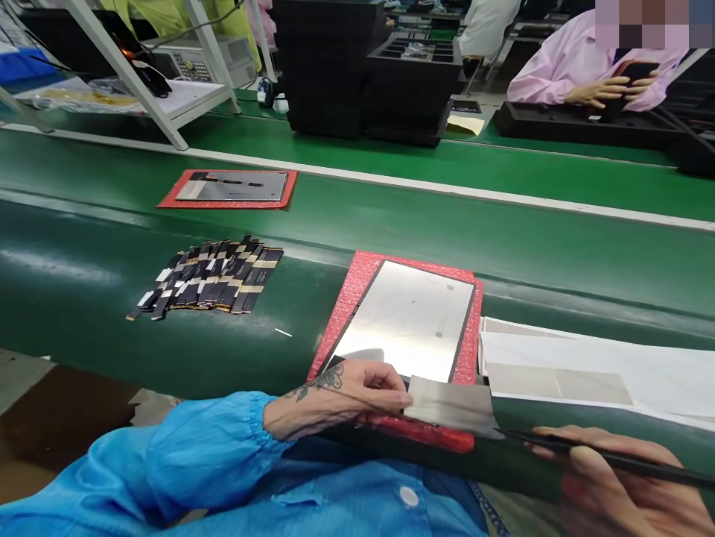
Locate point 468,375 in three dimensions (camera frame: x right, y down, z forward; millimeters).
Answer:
(135, 173, 290)

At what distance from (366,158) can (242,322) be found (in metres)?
0.721

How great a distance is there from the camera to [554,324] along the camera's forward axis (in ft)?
1.210

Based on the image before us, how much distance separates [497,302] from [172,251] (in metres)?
0.592

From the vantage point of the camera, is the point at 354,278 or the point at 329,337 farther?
the point at 354,278

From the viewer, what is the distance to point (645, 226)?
51.5 cm

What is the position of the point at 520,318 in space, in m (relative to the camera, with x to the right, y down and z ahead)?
(0.253, 0.102, 0.373)

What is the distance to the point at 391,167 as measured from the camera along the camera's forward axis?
2.406 feet

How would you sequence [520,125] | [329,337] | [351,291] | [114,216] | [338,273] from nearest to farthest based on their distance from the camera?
[329,337] → [351,291] → [338,273] → [114,216] → [520,125]

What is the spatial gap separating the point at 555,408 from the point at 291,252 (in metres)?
0.480

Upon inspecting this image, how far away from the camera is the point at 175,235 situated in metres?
0.444

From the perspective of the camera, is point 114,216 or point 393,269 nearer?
point 393,269

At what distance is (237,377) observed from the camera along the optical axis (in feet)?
1.075

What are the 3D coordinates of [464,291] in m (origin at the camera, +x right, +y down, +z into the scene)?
(0.158, 0.045, 0.349)

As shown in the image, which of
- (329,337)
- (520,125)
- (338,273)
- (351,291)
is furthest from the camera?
(520,125)

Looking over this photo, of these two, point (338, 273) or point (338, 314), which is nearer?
point (338, 314)

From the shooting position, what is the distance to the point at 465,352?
306mm

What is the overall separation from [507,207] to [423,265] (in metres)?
0.299

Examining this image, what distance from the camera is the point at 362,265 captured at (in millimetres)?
371

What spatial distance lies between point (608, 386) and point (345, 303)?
0.380 meters

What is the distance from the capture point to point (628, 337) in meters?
0.368

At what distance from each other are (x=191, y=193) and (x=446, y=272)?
0.611 m

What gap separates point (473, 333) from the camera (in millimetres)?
324
